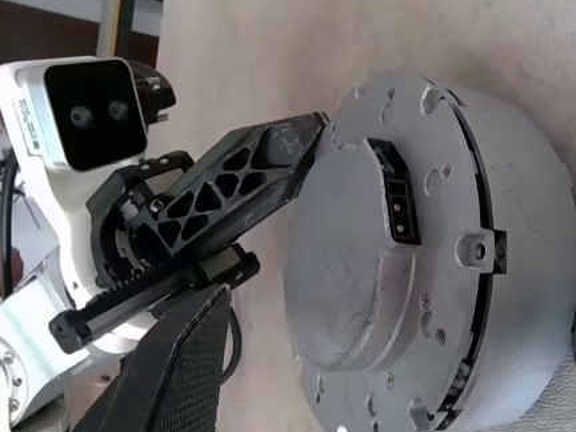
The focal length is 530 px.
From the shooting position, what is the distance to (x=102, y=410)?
0.230 ft

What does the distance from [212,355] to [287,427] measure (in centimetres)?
16.4

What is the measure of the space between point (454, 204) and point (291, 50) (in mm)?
201

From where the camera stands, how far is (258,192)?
0.519ft

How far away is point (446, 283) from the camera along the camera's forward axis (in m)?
0.093

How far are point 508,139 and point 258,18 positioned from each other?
0.843ft

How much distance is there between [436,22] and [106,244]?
133 mm

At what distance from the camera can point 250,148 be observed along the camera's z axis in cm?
15.7

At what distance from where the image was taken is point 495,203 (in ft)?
0.295

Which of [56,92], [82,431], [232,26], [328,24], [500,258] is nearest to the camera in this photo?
[82,431]

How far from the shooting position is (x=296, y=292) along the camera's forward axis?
0.475 feet

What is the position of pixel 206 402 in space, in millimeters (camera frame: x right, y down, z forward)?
(-13, 30, 85)

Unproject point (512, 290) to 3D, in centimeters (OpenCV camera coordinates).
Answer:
(4.0, 1.3, 8.9)

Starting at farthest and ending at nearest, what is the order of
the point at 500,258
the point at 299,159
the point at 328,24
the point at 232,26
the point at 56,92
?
the point at 232,26, the point at 328,24, the point at 56,92, the point at 299,159, the point at 500,258

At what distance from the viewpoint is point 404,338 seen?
10.3 cm

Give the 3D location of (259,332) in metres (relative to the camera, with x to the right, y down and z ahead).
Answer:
(-0.015, 0.060, 0.274)

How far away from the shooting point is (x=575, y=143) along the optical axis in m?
0.112

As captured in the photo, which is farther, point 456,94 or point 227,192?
point 227,192

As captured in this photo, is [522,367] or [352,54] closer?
[522,367]

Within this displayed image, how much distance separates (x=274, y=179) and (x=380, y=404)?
2.88 inches

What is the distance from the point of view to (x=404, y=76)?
0.117 meters

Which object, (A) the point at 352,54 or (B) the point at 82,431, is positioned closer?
(B) the point at 82,431

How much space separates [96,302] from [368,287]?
104 millimetres
